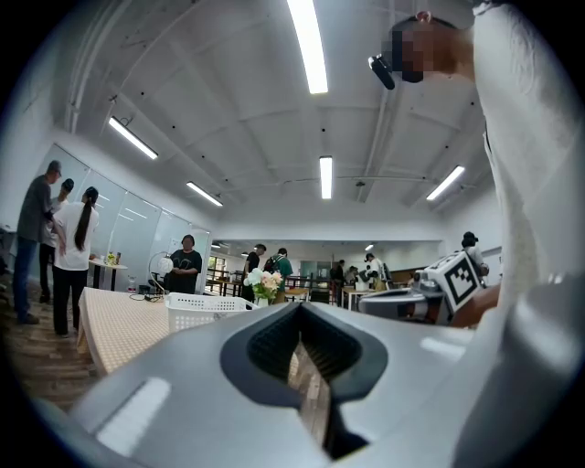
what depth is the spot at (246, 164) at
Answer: around 3.31 m
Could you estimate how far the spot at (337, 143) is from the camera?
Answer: around 2.50 m
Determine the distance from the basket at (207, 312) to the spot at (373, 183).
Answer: around 3.79 m
